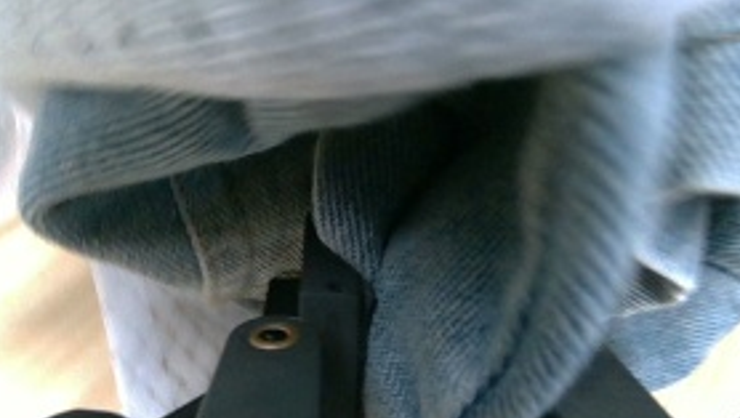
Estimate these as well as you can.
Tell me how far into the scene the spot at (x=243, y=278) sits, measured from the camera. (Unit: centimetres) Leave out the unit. 9.3
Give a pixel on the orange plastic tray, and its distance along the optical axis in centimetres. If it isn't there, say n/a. n/a
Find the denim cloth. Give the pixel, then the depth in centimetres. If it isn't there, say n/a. (x=472, y=291), 7.3 cm
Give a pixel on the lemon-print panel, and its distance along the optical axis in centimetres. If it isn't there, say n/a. n/a
